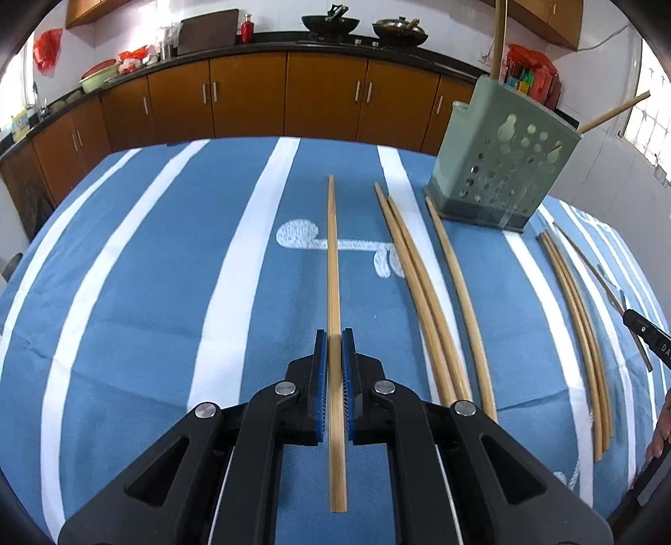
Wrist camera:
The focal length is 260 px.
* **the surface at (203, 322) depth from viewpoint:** 5.5 inches
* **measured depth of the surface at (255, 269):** 6.7 inches
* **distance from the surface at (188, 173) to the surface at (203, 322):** 7.6 inches
